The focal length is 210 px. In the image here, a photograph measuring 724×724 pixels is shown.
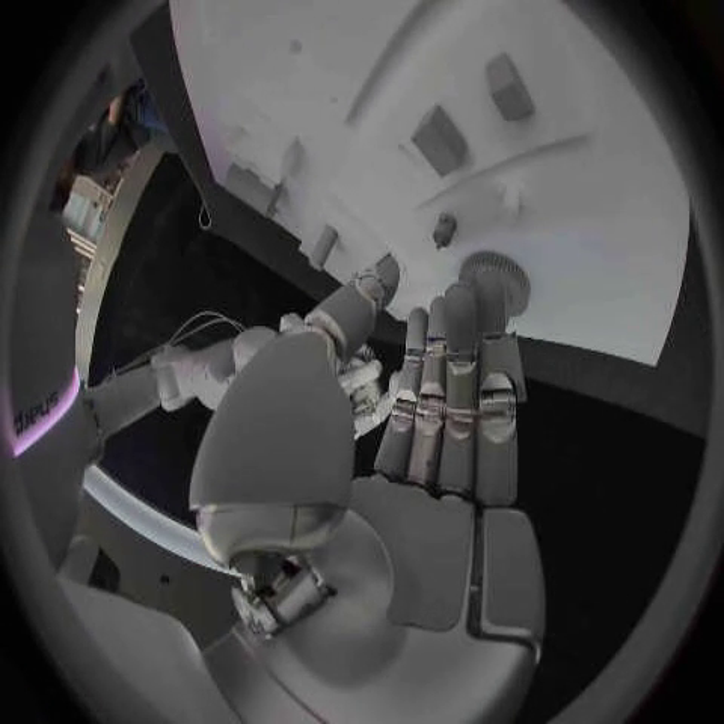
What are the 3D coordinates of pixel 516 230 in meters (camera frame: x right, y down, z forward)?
(0.092, -0.064, 0.095)

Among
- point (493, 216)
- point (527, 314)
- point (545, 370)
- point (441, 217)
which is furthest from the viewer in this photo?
point (545, 370)

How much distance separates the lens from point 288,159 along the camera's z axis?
13.1 centimetres

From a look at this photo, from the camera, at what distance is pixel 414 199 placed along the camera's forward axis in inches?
4.77

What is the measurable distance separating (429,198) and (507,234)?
5.4 centimetres

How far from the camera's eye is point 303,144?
120mm

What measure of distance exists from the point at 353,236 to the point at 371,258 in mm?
33

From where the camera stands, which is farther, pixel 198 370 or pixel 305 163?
pixel 198 370

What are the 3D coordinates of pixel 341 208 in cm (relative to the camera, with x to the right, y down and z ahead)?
(-2.2, -11.4, 17.0)

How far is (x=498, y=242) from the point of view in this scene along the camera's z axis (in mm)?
113

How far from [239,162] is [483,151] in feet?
0.723

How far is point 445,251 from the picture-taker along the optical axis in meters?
0.155

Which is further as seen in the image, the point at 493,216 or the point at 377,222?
the point at 377,222

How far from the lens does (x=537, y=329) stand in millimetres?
161

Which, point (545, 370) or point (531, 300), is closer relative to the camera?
point (531, 300)

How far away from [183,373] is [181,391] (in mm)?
39

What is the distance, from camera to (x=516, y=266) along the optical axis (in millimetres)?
118

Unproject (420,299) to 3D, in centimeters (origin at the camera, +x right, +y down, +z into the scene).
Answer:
(7.6, -6.9, 27.4)

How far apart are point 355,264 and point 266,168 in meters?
0.138

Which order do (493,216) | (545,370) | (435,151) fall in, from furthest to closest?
1. (545,370)
2. (493,216)
3. (435,151)

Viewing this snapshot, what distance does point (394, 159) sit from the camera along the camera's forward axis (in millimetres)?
99

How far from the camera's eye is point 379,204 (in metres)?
0.143
